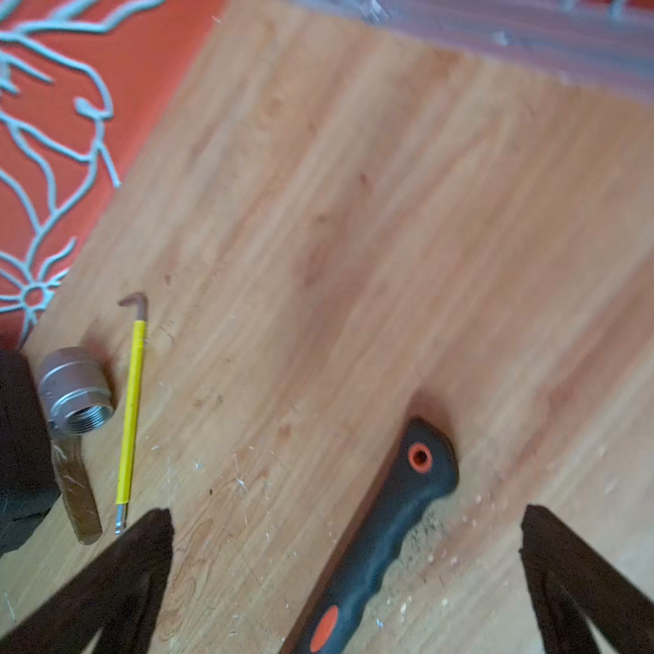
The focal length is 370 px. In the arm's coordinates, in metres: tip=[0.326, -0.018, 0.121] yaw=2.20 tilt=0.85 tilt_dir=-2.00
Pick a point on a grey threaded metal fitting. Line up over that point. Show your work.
Grey threaded metal fitting: pixel (77, 390)
Going straight down, the gripper lands at: (447, 478)
Gap right in the picture ≈ -0.292 m
Gap up in the picture ≈ 0.044 m
Picture right, in the arm's axes = (cos(yaw), sin(yaw)) = (cos(2.20), sin(2.20)) = (-0.589, 0.808)
Picture up, in the arm's axes = (-sin(yaw), cos(yaw)) = (-0.808, -0.589)
Move = gap right · picture right + gap up · picture up = -0.292 · (-0.589, 0.808) + 0.044 · (-0.808, -0.589) = (0.136, -0.262) m
Target = tip + move = (0.326, -0.018) + (0.136, -0.262) = (0.462, -0.280) m
Distance to move = √(0.136² + (-0.262)²) = 0.295 m
Lined up before moving (within 0.02 m)? 0.295 ≥ 0.02, so no
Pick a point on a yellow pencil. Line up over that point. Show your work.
Yellow pencil: pixel (132, 419)
Going straight down, the gripper lands at: (447, 478)
Gap right in the picture ≈ -0.263 m
Gap up in the picture ≈ 0.023 m
Picture right, in the arm's axes = (cos(yaw), sin(yaw)) = (cos(2.20), sin(2.20)) = (-0.589, 0.808)
Picture up, in the arm's axes = (-sin(yaw), cos(yaw)) = (-0.808, -0.589)
Move = gap right · picture right + gap up · picture up = -0.263 · (-0.589, 0.808) + 0.023 · (-0.808, -0.589) = (0.136, -0.226) m
Target = tip + move = (0.326, -0.018) + (0.136, -0.226) = (0.462, -0.244) m
Distance to move = √(0.136² + (-0.226)²) = 0.264 m
Lined up before moving (within 0.02 m)? 0.264 ≥ 0.02, so no
